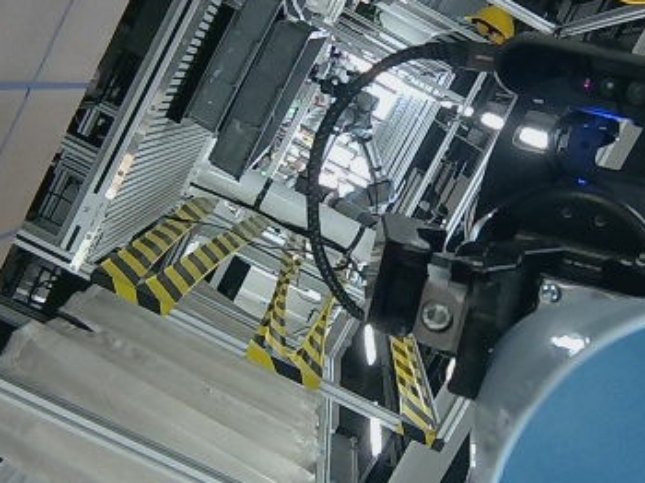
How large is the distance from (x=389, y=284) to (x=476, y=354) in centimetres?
3.1

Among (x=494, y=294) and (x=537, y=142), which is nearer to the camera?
(x=494, y=294)

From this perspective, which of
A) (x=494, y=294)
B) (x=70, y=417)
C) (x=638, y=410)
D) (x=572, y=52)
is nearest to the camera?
(x=638, y=410)

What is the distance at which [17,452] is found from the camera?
2.359 meters

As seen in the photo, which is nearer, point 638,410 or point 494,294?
point 638,410

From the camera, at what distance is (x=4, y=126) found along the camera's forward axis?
1036mm

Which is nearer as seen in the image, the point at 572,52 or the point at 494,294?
the point at 494,294

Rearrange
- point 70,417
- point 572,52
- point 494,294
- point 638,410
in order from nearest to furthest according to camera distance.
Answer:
1. point 638,410
2. point 494,294
3. point 572,52
4. point 70,417

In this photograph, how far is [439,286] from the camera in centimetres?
23.7

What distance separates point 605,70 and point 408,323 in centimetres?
14.0

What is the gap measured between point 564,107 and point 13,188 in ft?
3.296

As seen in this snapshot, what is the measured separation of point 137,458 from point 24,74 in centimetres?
75.5

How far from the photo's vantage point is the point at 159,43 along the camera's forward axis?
1816mm

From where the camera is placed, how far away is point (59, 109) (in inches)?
47.72

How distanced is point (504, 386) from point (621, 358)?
0.094 feet

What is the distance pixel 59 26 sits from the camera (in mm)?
1039

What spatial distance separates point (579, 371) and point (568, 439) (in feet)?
0.061

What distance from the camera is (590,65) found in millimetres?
316

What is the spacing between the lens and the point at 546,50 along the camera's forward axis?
0.323 meters

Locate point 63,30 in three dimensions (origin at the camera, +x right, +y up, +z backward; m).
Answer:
(-0.313, 0.256, -1.054)

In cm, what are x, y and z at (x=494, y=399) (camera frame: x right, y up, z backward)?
(4.1, -3.8, -20.2)

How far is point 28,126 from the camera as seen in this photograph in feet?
3.667

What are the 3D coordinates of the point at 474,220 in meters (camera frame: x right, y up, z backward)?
(0.058, 0.008, -0.321)
